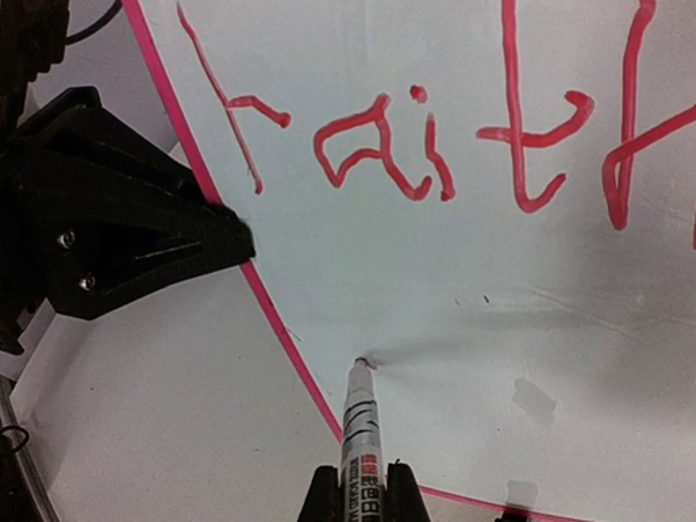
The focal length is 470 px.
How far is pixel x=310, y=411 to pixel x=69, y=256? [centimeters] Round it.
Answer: 20 cm
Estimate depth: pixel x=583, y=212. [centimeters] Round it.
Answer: 9 cm
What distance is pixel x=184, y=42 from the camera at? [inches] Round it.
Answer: 4 in
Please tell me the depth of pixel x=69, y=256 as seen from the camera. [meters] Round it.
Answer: 0.14 m
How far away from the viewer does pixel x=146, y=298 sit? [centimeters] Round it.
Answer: 43 cm
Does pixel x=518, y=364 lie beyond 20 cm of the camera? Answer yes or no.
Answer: No
